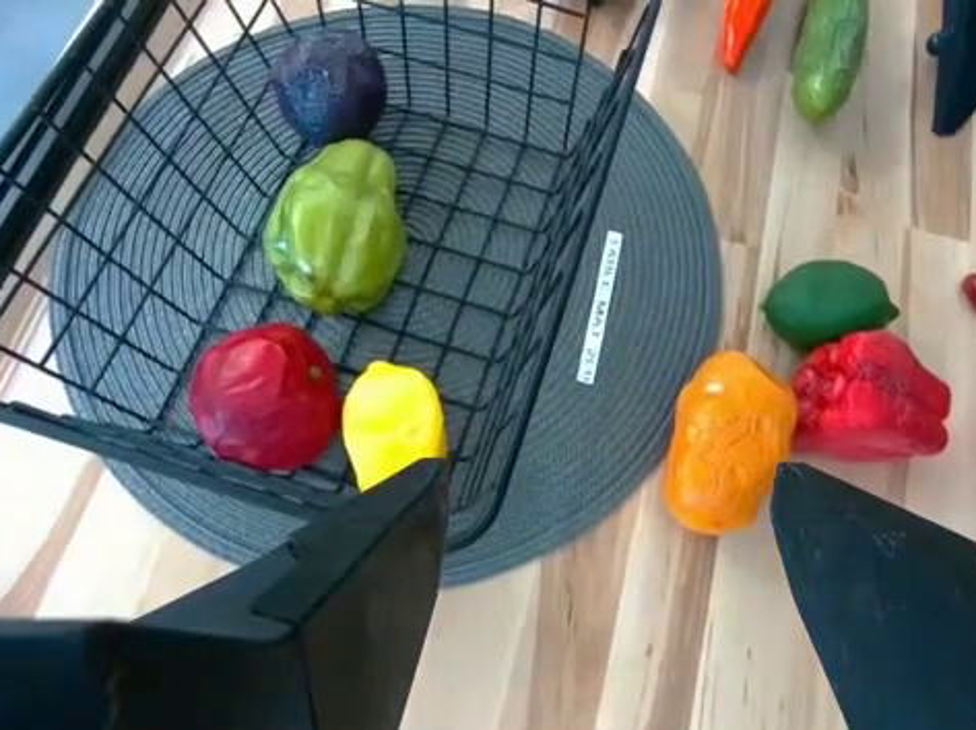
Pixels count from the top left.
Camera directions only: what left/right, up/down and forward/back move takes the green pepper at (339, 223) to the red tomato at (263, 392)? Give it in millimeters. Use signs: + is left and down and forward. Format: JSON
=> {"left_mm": 23, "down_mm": 80, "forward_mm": -29}
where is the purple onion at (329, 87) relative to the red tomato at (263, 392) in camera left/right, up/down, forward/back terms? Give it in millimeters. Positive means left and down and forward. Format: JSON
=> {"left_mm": -7, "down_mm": -159, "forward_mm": 62}
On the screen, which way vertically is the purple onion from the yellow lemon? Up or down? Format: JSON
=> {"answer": "up"}
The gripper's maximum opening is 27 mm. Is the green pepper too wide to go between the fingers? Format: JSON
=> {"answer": true}
